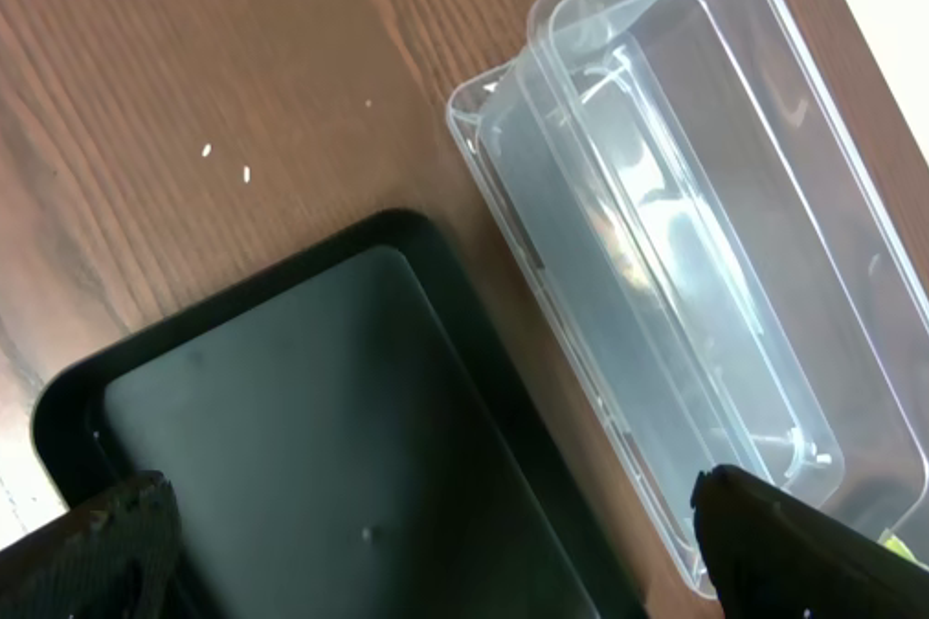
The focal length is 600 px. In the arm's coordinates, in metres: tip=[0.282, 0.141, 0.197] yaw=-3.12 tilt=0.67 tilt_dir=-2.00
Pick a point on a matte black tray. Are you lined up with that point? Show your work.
Matte black tray: at (320, 399)
Where the gripper would land if it went straight down: (289, 412)
Offset right in the image ≈ 0.015 m
Offset up in the image ≈ 0.007 m
Image right, in the arm's axes = (cos(yaw), sin(yaw)) = (cos(-3.12), sin(-3.12)) = (-1.000, -0.022)
Image up, in the arm's axes = (-sin(yaw), cos(yaw)) = (0.022, -1.000)
Move = offset right × image right + offset up × image up = 0.015 × (-1.000, -0.022) + 0.007 × (0.022, -1.000) = (-0.015, -0.007) m
Goal = tip + move = (0.282, 0.141) + (-0.015, -0.007) = (0.267, 0.134) m
Distance to move = √((-0.015)² + (-0.007)²) = 0.017 m
Lined up (within 0.02 m)? 0.017 < 0.02, so yes
